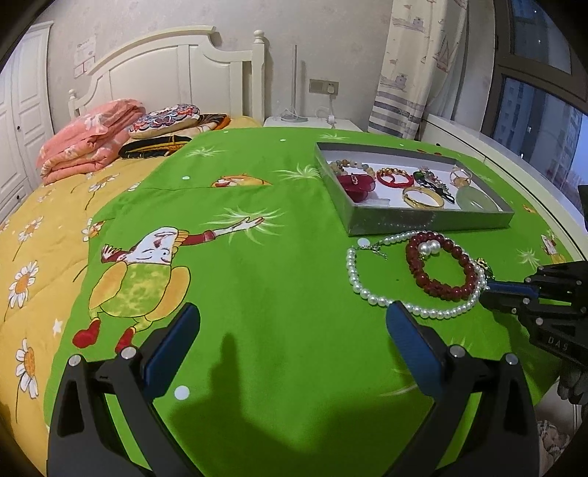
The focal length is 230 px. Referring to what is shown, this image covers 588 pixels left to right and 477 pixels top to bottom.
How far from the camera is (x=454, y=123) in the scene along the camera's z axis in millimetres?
696

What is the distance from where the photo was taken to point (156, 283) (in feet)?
0.520

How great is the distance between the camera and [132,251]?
7.09 inches

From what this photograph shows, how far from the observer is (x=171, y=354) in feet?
0.248

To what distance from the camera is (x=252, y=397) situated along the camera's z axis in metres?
0.106

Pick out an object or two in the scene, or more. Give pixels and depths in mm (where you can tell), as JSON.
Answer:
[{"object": "yellow quilt", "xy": [37, 219]}, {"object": "white nightstand", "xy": [310, 123], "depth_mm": 1111}, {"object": "green bedspread", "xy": [239, 257], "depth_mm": 184}, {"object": "necklace", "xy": [366, 292]}, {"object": "window ledge", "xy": [495, 146]}]

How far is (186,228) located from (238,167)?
0.141 metres

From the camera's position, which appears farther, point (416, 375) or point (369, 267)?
point (369, 267)

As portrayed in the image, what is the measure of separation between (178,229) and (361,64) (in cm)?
142.9

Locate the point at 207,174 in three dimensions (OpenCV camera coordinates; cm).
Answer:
(-11.9, -9.3, 29.0)

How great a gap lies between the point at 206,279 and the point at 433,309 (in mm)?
179

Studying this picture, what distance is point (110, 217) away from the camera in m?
0.256

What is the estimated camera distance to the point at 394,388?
0.109 meters

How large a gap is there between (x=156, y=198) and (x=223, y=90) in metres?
1.197

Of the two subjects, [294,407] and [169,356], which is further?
[294,407]

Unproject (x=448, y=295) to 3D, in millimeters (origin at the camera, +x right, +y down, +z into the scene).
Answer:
(128, 44, 152)

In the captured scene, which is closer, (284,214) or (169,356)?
(169,356)

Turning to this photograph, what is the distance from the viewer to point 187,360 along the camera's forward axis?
118mm
